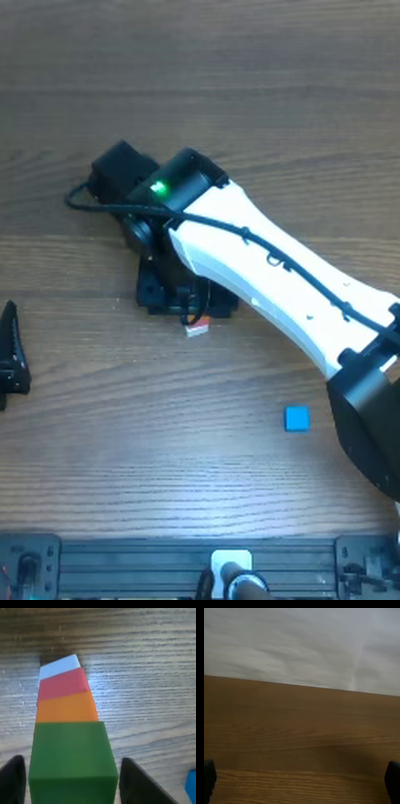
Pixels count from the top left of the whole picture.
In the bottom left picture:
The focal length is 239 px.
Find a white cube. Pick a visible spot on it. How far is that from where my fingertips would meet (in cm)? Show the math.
Where the fingertips would meet: pixel (72, 769), depth ≈ 9.9 cm
White cube: pixel (59, 665), depth ≈ 14.8 cm
Ahead = object depth - fingertip depth = 14.8 - 9.9 = 4.9 cm
Right of the fingertips ≈ -0.8 cm
Down from the fingertips ≈ -4.9 cm
Straight-line distance = √(ahead² + right² + down²) = √(4.9² + (-0.8)² + (-4.9)²) = 7.0 cm
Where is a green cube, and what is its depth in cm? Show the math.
Position in the image: (72, 751)
Edges: (29, 772), (117, 772)
Size in pixels = 117 - 29 = 88 px
Actual size ≈ 2.6 cm
Distance = focal length · actual size / size in pixels = 239 · 2.6 / 88 = 7.1 cm
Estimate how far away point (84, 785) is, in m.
0.071
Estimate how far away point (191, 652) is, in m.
0.161
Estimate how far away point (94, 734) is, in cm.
8.5
